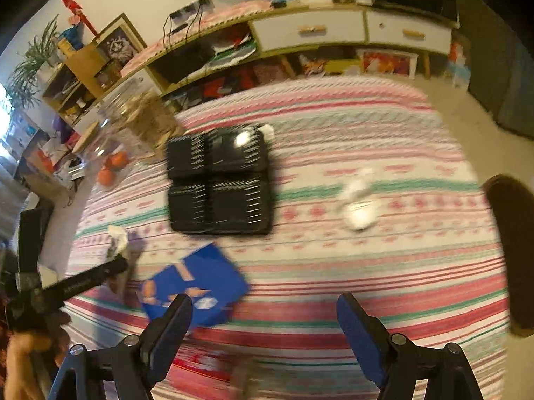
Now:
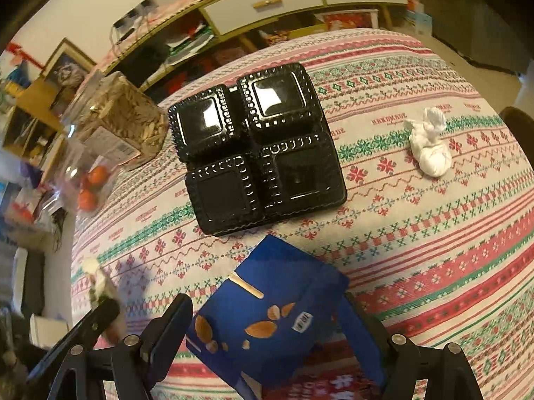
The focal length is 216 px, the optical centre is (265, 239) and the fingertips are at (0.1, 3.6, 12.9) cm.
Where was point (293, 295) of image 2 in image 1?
[210, 286]
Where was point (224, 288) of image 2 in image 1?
[169, 268]
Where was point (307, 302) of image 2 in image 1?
[214, 293]
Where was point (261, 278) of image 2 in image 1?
[195, 270]
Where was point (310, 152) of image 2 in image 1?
[240, 193]
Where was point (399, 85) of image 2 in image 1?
[370, 141]
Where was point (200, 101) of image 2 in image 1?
[185, 141]
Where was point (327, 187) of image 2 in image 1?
[247, 220]
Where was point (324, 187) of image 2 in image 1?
[246, 219]
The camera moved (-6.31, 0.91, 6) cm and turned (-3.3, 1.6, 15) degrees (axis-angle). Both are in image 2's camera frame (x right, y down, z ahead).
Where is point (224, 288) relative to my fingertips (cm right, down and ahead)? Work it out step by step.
Match in image 1: (169, 268)
Lens distortion: too large to triangulate
Estimated depth ≈ 13.6 cm
Right of the camera ≈ -2.7 cm
Down from the camera ≈ 3.2 cm
Offset = (right, down, depth) − fingertips = (-2.7, 3.2, 13.6) − (0.1, 3.6, 12.9) = (-2.8, -0.4, 0.7) cm
Between the fingers? maybe
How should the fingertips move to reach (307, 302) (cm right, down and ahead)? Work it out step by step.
Match in image 1: (214, 293)
Lens distortion: small
Without the rotation = (214, 293) rotated by (3.3, -1.6, -15) degrees = (222, 292)
Shift in x = 222 − 307 = -85 px
Pixels from centre = 222 − 265 = -43 px
Depth = (focal length × move right − pixels from centre × move ahead) ÷ shift = (216 × (-6.31) − (-43) × 6) ÷ (-85) = (-1362.96 − (-258)) ÷ (-85) = -1104.96 ÷ (-85) = 13.0 cm
Right of the camera ≈ 2.6 cm
Down from the camera ≈ 3.9 cm
Offset = (right, down, depth) − fingertips = (2.6, 3.9, 13.0) − (0.1, 3.6, 12.9) = (2.5, 0.3, 0.1) cm
Between the fingers? maybe
